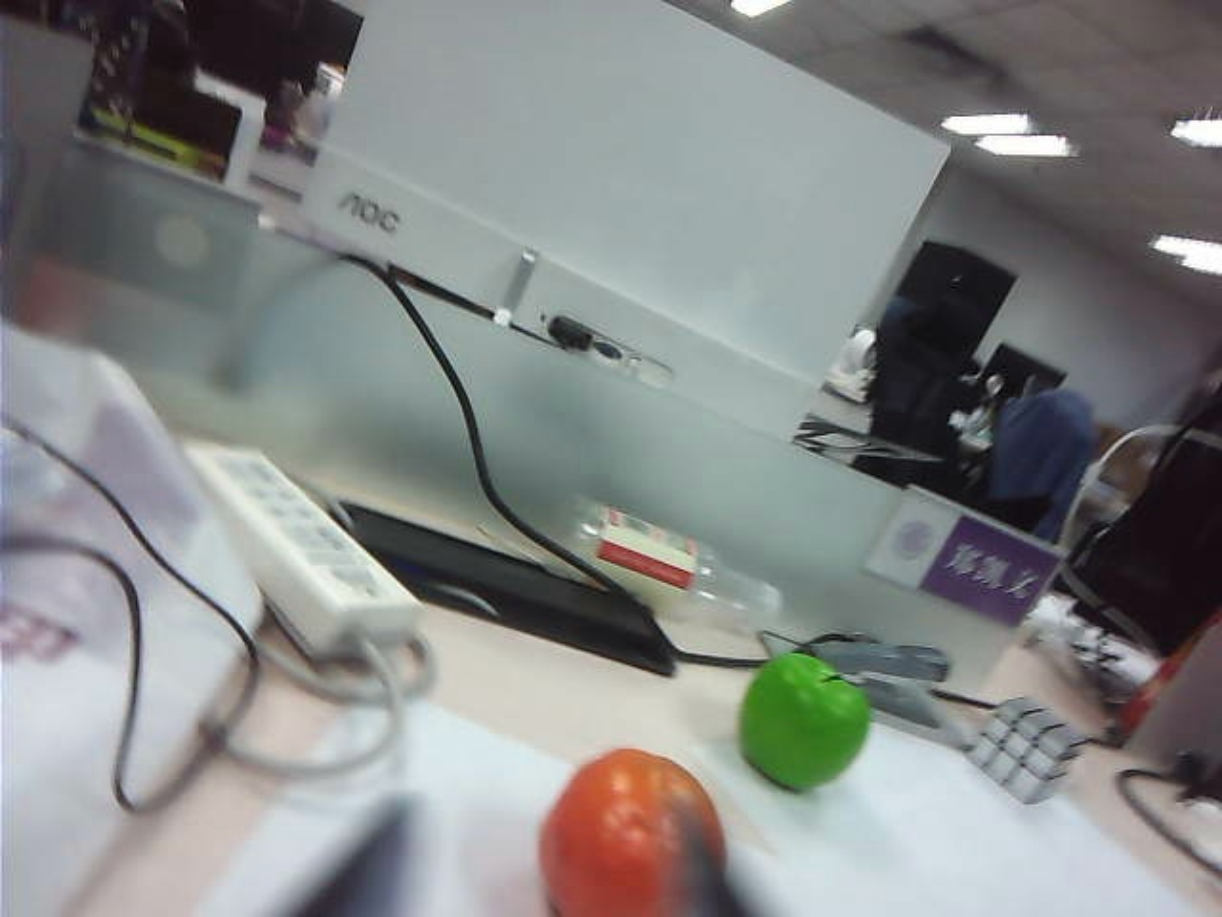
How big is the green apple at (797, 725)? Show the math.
Actual span ≈ 7.6 cm
Edges: (761, 771), (837, 676)
Span in the image = √((837 − 761)² + (771 − 676)²) = 122 px
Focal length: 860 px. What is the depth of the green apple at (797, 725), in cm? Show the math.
Depth = focal length × actual span ÷ span in the image = 860 × 7.6 ÷ 122 = 53.6 cm
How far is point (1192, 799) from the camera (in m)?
0.859
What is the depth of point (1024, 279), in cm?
664.2
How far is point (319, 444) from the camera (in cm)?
67.2
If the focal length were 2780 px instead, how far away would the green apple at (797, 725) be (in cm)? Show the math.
Depth = focal length × actual span ÷ span in the image = 2780 × 7.6 ÷ 122 = 173.2 cm
